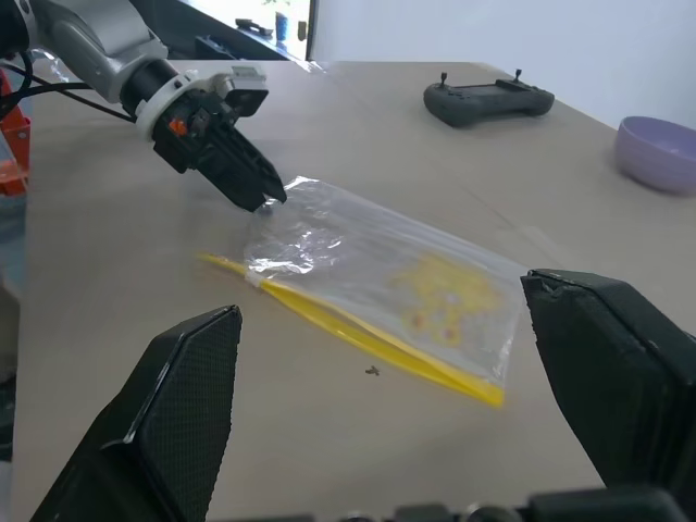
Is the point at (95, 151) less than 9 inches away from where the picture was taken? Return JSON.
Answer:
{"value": false}
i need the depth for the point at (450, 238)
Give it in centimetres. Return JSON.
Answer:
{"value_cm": 35.9}
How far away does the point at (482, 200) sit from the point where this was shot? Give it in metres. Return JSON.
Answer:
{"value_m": 0.421}
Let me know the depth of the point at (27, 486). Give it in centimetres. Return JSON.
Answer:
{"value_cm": 17.4}
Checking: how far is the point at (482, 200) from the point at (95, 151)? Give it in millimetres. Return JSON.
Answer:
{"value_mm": 350}
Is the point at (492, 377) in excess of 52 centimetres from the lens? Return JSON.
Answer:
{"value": false}
